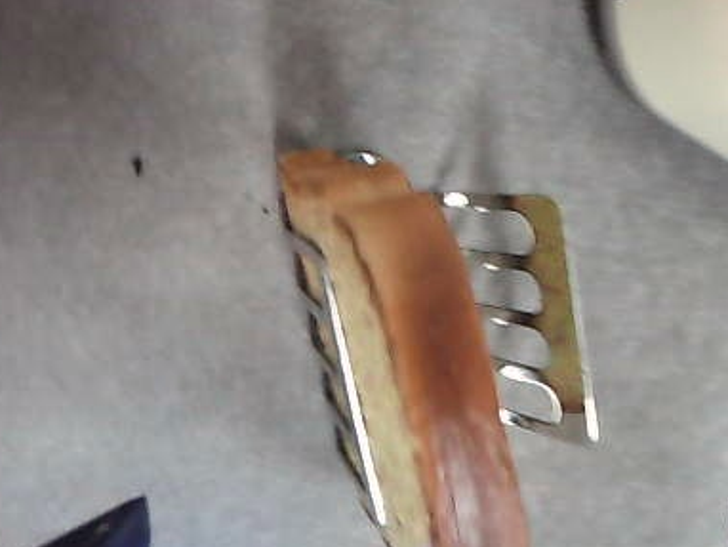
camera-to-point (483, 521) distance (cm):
16
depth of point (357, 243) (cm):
16
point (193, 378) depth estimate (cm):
27
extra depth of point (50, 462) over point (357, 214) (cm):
9
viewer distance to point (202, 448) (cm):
28
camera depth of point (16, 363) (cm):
25
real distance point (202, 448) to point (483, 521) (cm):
14
